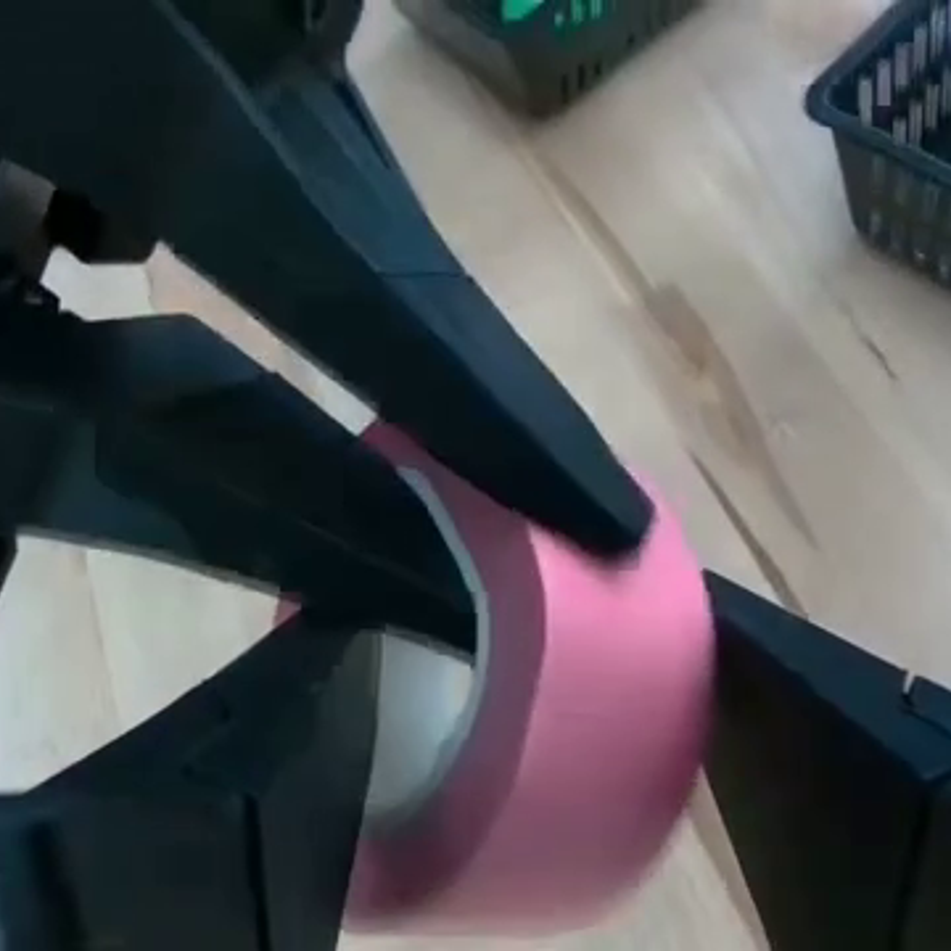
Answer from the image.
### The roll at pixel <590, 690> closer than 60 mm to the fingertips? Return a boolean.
True

